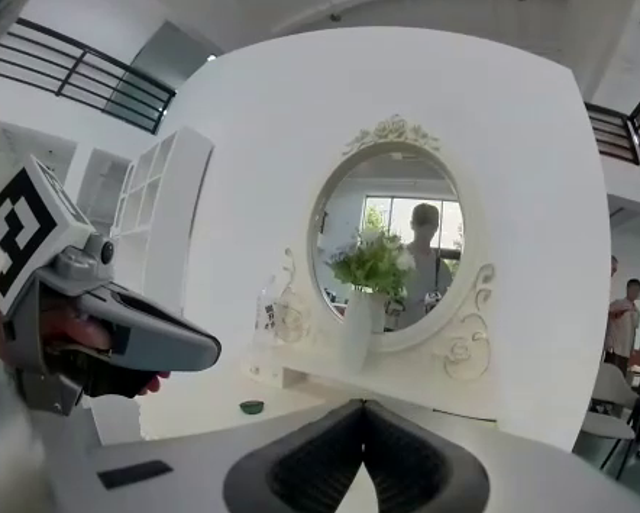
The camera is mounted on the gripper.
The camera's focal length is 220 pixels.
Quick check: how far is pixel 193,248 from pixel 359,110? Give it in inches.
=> 44.6 inches.
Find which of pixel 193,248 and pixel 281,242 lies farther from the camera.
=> Pixel 193,248.
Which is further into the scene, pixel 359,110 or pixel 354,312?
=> Pixel 359,110.
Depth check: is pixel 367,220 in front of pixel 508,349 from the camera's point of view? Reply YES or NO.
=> NO.
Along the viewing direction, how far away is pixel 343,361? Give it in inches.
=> 19.6 inches.
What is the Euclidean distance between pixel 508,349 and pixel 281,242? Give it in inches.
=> 31.4 inches.
